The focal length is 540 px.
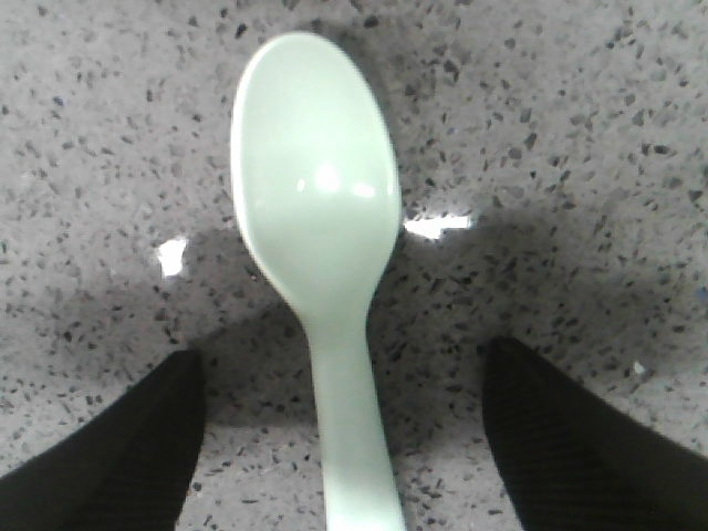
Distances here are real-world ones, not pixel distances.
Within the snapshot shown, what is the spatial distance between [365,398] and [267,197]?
4.7cm

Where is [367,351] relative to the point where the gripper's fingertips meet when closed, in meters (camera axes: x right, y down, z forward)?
(0.005, -0.007, -0.004)

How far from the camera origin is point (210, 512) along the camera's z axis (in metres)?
0.132

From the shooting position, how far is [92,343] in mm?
123

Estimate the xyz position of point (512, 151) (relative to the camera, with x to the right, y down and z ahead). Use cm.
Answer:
(3.5, -1.9, 11.4)

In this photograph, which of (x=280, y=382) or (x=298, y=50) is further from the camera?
(x=280, y=382)

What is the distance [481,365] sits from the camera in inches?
4.66

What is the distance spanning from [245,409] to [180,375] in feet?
0.100

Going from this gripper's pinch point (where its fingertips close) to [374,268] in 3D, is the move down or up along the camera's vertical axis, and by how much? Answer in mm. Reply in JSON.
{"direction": "up", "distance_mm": 25}

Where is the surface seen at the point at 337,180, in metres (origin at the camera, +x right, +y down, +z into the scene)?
(-0.001, -0.011, 0.104)

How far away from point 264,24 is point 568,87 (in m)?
0.062

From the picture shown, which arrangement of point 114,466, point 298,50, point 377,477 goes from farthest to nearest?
point 377,477 > point 298,50 > point 114,466

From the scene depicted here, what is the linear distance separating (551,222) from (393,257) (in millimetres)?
34

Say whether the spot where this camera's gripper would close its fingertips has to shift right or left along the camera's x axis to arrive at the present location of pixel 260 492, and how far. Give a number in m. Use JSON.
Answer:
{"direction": "left", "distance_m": 0.019}

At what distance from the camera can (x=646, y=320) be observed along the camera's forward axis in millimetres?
122

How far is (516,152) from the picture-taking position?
0.114 m

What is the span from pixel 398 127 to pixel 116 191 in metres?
0.060

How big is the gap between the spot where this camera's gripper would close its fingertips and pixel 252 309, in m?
0.025

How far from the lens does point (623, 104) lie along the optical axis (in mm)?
112

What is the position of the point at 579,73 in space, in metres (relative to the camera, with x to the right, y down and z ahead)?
(0.047, -0.034, 0.111)

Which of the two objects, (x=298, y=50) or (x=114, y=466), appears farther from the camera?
(x=298, y=50)

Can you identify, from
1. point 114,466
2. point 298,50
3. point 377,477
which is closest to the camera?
point 114,466

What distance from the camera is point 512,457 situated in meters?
0.099

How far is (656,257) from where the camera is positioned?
4.67 inches

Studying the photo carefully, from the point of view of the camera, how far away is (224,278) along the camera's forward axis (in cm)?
11.9

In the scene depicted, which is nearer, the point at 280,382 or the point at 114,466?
the point at 114,466

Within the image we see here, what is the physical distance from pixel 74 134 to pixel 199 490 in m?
0.085
